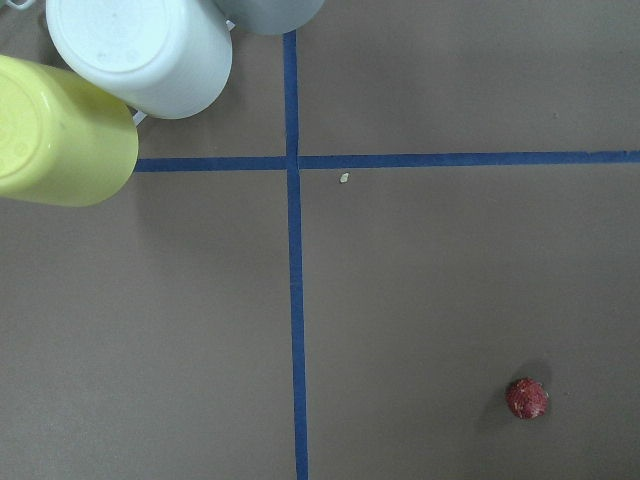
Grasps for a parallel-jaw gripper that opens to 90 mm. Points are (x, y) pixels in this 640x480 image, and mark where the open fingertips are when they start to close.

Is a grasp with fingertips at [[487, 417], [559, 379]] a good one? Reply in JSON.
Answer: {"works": true}

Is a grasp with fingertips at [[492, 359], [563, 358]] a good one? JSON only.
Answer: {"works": false, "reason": "misses"}

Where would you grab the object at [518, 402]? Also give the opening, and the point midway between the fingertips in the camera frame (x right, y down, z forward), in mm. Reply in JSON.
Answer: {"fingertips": [[479, 394], [564, 387]], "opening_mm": 71, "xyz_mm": [163, 120, 376]}

